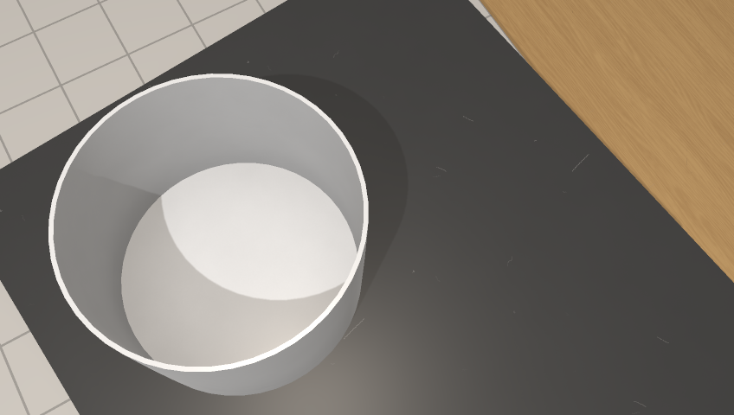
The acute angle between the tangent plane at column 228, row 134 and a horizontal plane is 89 degrees.
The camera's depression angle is 69 degrees.
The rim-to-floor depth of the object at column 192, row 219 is 11 cm.
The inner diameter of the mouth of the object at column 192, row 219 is 15 cm.
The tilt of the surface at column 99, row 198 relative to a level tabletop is 90 degrees.
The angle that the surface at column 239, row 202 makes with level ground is 0 degrees.
